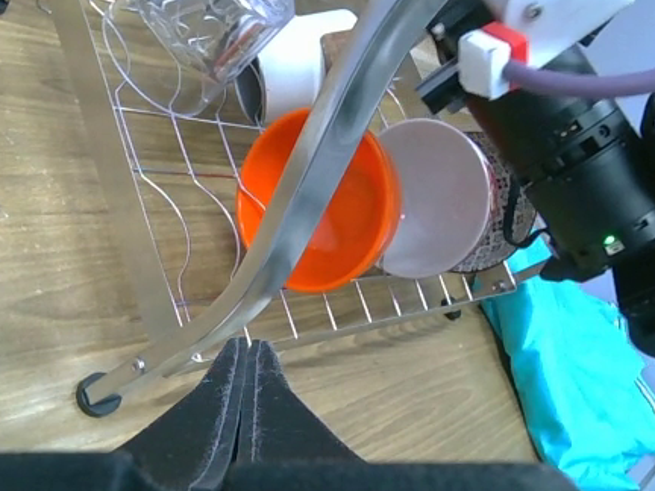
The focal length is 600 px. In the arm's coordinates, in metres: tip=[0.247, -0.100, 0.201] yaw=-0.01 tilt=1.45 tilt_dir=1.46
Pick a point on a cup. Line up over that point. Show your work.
Cup: pixel (205, 9)
Where the gripper would land: (9, 484)
Error right in the image ≈ 0.018 m
Error up in the image ≈ 0.239 m
Image right, in the arm's axes = (cos(yaw), sin(yaw)) = (cos(-0.01), sin(-0.01)) = (1.000, -0.010)
Image up, in the arm's axes = (-sin(yaw), cos(yaw)) = (0.010, 1.000)
Move = error right * image right + error up * image up = 0.018 * (1.000, -0.010) + 0.239 * (0.010, 1.000) = (0.020, 0.239) m
New position = tip + move = (0.247, -0.100) + (0.020, 0.239) = (0.267, 0.139) m
Distance to move = sqrt(0.020^2 + 0.239^2) = 0.240 m
Lined up before the move (within 0.02 m)? 0.240 >= 0.02, so no
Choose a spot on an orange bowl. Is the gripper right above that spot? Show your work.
Orange bowl: pixel (360, 218)
Where the gripper would land: (9, 484)
Error right in the image ≈ 0.138 m
Error up in the image ≈ 0.154 m
Image right, in the arm's axes = (cos(yaw), sin(yaw)) = (cos(-0.01), sin(-0.01)) = (1.000, -0.010)
Image up, in the arm's axes = (-sin(yaw), cos(yaw)) = (0.010, 1.000)
Move = error right * image right + error up * image up = 0.138 * (1.000, -0.010) + 0.154 * (0.010, 1.000) = (0.140, 0.153) m
New position = tip + move = (0.247, -0.100) + (0.140, 0.153) = (0.387, 0.053) m
Distance to move = sqrt(0.140^2 + 0.153^2) = 0.207 m
Lined up (within 0.02 m)? 0.207 >= 0.02, so no
